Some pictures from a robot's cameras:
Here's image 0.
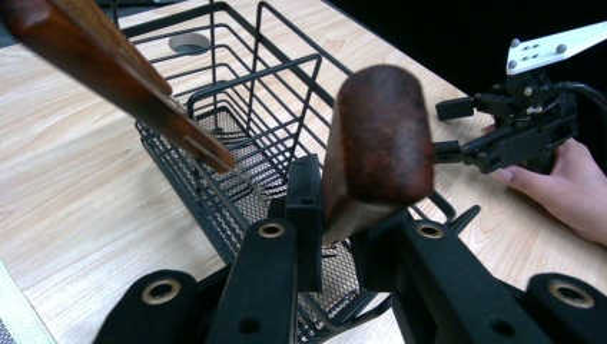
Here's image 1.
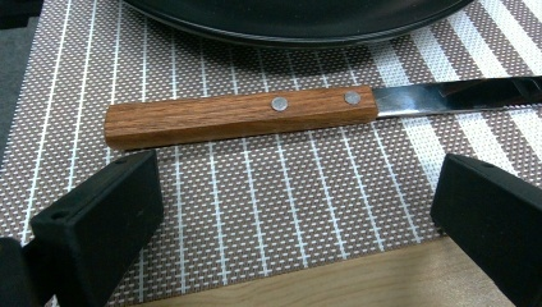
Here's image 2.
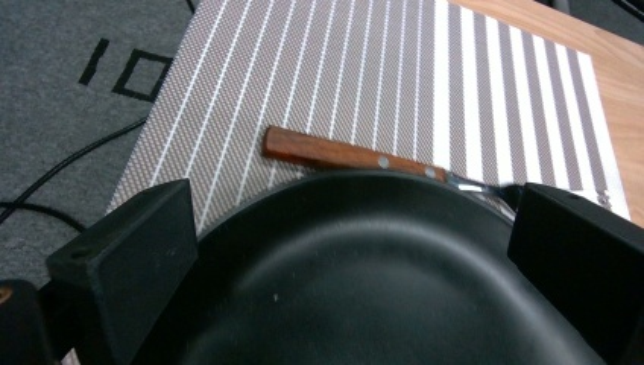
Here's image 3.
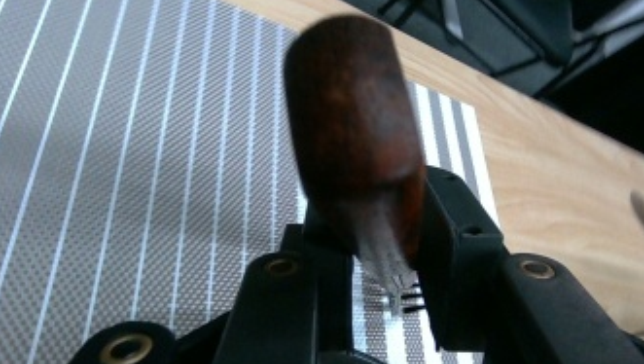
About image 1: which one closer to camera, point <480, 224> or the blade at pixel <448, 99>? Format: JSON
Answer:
{"answer": "point <480, 224>"}
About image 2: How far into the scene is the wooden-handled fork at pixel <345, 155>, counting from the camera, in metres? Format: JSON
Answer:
{"answer_m": 0.169}
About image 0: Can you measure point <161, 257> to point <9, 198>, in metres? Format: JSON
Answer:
{"answer_m": 0.125}
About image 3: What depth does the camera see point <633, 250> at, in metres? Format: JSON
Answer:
{"answer_m": 0.363}
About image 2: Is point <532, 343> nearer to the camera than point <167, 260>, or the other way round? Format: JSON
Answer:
{"answer": "point <167, 260>"}
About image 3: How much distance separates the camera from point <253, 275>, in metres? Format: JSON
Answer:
{"answer_m": 0.072}
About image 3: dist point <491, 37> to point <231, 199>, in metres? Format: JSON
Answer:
{"answer_m": 1.772}
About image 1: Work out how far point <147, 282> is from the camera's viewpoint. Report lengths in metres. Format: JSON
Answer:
{"answer_m": 0.086}
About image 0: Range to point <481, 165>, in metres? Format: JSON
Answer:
{"answer_m": 0.289}
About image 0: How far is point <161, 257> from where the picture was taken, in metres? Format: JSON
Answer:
{"answer_m": 0.230}
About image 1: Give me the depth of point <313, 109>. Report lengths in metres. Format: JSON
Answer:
{"answer_m": 0.102}
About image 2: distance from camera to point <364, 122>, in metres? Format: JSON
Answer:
{"answer_m": 0.191}
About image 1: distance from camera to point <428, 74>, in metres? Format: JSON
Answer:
{"answer_m": 0.122}
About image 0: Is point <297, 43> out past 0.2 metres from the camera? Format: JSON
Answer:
{"answer": true}
